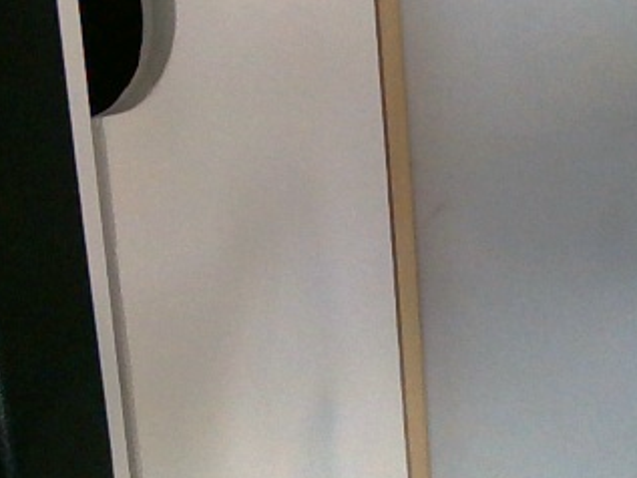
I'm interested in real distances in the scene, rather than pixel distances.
pixel column 535, row 358 to pixel column 250, row 474 dist: 4 inches
distance from camera to pixel column 27, row 71: 3 inches
range to pixel column 250, row 474: 6 inches
